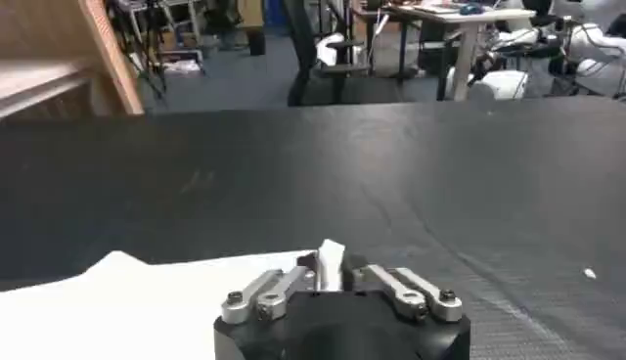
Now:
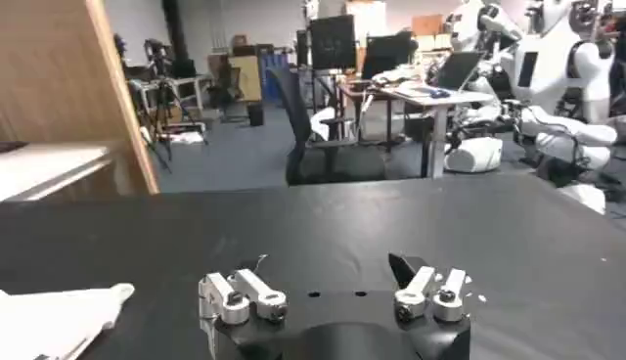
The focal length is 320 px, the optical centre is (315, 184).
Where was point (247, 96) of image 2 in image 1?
[248, 21]
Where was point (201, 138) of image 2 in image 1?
[197, 67]
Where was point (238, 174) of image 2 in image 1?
[237, 107]
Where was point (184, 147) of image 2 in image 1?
[180, 77]
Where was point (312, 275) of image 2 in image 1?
[319, 225]
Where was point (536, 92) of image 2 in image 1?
[589, 8]
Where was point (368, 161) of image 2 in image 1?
[379, 93]
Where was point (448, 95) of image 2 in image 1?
[481, 11]
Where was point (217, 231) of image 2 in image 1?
[191, 161]
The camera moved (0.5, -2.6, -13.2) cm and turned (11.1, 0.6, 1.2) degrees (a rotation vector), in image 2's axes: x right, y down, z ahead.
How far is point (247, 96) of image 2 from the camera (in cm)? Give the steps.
In image 1: (248, 21)
Lens distortion: small
Without the rotation = (248, 21) rotated by (-11.1, -0.6, -1.2) degrees = (247, 94)
Parallax in y = 94 - 96 = -2 px, too small to triangulate
Estimated depth ≈ 669.8 cm
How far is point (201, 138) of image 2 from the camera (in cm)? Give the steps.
In image 1: (197, 67)
Lens distortion: small
Without the rotation = (197, 67) rotated by (-11.1, -0.6, -1.2) degrees = (197, 135)
Parallax in x = 197 - 201 = -4 px, too small to triangulate
Estimated depth ≈ 458.2 cm
